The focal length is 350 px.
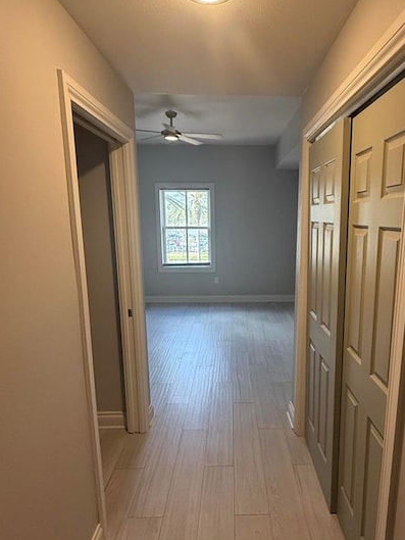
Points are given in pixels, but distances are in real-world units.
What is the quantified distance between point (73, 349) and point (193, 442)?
1436 millimetres

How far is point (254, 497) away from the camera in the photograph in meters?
1.96

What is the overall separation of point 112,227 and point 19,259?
1.44m

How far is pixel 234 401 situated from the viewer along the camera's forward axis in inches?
121

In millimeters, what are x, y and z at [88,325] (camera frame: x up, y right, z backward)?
(-259, -514, -1683)

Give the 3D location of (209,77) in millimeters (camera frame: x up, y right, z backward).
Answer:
(1144, 60, -2154)

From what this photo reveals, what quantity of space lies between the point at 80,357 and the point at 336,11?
177 centimetres

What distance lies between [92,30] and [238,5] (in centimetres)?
68

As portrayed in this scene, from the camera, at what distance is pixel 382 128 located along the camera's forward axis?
119 centimetres

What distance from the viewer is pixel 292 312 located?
229 inches

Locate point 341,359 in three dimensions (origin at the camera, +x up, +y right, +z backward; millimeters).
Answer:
(-442, 686, -1632)

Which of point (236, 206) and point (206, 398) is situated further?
point (236, 206)

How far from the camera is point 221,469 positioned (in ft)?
7.28

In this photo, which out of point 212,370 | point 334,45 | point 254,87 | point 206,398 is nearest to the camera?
point 334,45

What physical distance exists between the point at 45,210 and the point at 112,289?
138cm

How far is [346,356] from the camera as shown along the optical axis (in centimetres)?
159

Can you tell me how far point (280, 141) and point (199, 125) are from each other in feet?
4.65

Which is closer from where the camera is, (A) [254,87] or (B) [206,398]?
(A) [254,87]

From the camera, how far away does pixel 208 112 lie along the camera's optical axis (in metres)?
4.18

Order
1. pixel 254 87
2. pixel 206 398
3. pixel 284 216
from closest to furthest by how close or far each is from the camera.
pixel 254 87 < pixel 206 398 < pixel 284 216

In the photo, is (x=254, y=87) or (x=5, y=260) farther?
(x=254, y=87)

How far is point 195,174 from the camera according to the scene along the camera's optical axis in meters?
6.41

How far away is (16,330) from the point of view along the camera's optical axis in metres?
1.14
